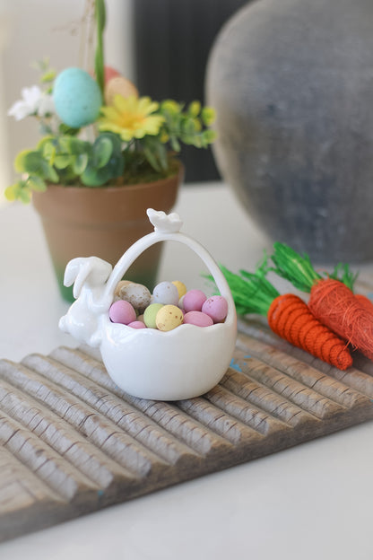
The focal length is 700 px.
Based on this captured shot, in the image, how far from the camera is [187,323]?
0.56m

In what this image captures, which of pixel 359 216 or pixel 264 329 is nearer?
pixel 264 329

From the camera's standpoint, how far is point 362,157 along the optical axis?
2.82 feet

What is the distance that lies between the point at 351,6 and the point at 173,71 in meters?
1.20

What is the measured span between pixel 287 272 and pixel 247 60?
293 millimetres

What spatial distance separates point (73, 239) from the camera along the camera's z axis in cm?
82

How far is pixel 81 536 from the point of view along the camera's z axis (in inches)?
17.9

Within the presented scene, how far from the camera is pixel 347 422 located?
581 mm

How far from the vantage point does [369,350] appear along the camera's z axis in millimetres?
645

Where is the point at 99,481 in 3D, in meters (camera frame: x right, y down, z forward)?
(-0.06, 0.14, 0.48)

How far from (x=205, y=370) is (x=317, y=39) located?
0.48m

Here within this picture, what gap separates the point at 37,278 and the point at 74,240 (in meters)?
0.16

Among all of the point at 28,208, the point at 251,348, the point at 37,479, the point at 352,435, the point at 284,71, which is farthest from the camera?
the point at 28,208

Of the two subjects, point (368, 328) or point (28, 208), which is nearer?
point (368, 328)

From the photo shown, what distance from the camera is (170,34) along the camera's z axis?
197 cm

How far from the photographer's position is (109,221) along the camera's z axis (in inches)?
31.4

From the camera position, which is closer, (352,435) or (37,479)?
(37,479)

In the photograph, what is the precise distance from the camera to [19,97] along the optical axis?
1971 millimetres

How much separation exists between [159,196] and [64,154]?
120 millimetres

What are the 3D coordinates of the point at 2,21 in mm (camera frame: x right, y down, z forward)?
(-490, -685, 1867)

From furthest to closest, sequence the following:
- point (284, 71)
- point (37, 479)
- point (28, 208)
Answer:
point (28, 208), point (284, 71), point (37, 479)

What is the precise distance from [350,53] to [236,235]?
1.19 ft

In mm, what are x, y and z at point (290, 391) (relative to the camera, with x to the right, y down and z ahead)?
(90, 96, 603)
